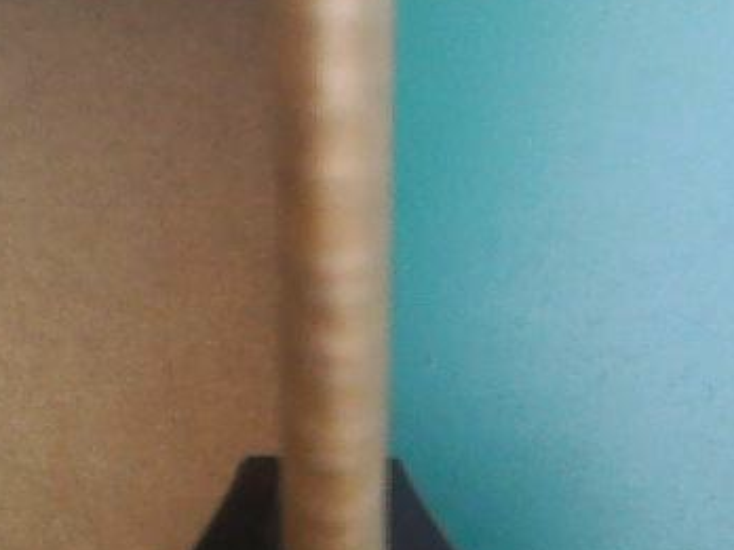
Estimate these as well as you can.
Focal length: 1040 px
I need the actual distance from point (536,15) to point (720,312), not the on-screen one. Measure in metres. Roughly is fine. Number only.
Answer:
0.12
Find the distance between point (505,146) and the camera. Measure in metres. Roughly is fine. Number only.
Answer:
0.36
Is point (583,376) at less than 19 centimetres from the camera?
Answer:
No.
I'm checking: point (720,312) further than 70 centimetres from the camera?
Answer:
No.
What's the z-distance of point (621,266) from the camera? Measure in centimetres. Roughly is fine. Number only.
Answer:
34
